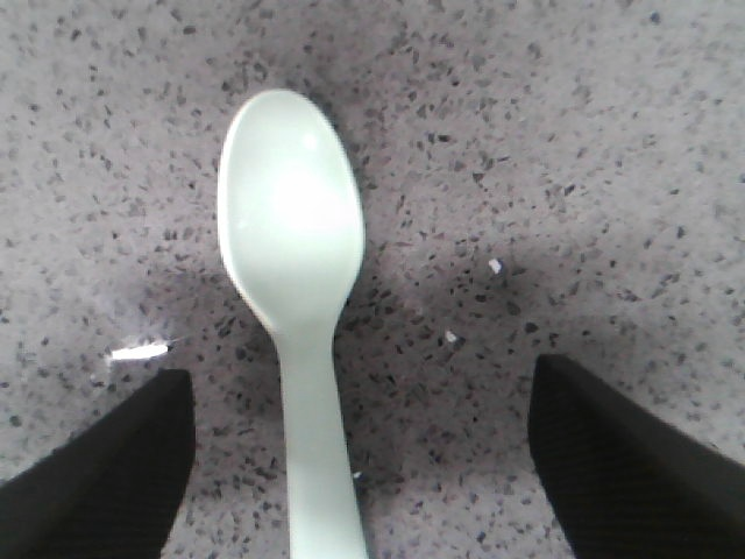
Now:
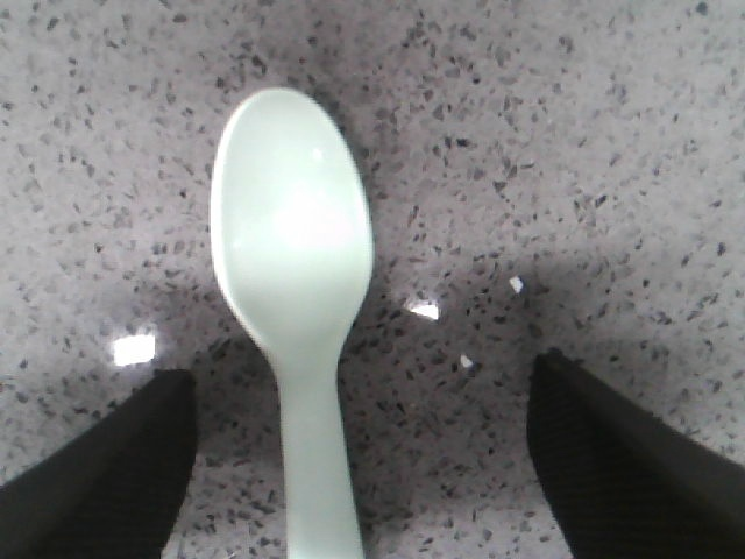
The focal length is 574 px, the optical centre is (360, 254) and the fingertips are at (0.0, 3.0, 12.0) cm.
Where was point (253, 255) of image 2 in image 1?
[256, 240]
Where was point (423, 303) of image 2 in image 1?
[410, 283]
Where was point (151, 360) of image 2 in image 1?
[163, 336]
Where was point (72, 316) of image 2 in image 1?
[90, 297]
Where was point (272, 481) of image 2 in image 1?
[274, 449]
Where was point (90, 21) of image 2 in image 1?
[109, 33]
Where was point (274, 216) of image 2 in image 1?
[274, 203]
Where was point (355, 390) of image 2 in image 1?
[350, 364]
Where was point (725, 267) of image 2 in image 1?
[685, 248]
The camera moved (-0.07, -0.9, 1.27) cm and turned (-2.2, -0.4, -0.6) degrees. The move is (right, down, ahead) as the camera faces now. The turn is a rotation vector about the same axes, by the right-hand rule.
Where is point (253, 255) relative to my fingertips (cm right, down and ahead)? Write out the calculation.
Same point in image 1: (256, 240)
Lens distortion: small
Corrected for the turn = (256, 240) rotated by (2.2, 0.4, 0.6) degrees = (260, 217)
Disparity in y = 217 − 255 = -38 px
Pixels from centre = 217 − 254 = -37 px
Depth = (focal length × move down − pixels from centre × move ahead) ÷ disparity = (574 × (-0.9) − (-37) × 1.27) ÷ (-38) = (-516.6 − (-46.99)) ÷ (-38) = -469.61 ÷ (-38) = 12.4 cm
Right of the camera = (x − centre x) × depth ÷ focal length = (253 − 360) × 12.4 ÷ 574 = -2.3 cm
Down from the camera = (y − centre y) × depth ÷ focal length = (255 − 254) × 12.4 ÷ 574 = 0.0 cm
From the fingertips = (right, down, depth) − fingertips = (-2.3, 0.0, 12.4) − (0.0, 3.0, 12.0) = (-2.3, -3.0, 0.4) cm
If I closed now, would that point be between the fingertips? no
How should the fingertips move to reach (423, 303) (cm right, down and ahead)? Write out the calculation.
Same point in image 1: (410, 283)
Lens distortion: small
Corrected for the turn = (410, 283) rotated by (2.2, 0.4, 0.6) degrees = (414, 261)
Disparity in y = 261 − 303 = -42 px
Pixels from centre = 261 − 254 = 7 px
Depth = (focal length × move down − pixels from centre × move ahead) ÷ disparity = (574 × (-0.9) − 7 × 1.27) ÷ (-42) = (-516.6 − 8.89) ÷ (-42) = -525.49 ÷ (-42) = 12.5 cm
Right of the camera = (x − centre x) × depth ÷ focal length = (423 − 360) × 12.5 ÷ 574 = 1.4 cm
Down from the camera = (y − centre y) × depth ÷ focal length = (303 − 254) × 12.5 ÷ 574 = 1.1 cm
From the fingertips = (right, down, depth) − fingertips = (1.4, 1.1, 12.5) − (0.0, 3.0, 12.0) = (1.4, -1.9, 0.5) cm
If I closed now, would that point be between the fingertips? maybe
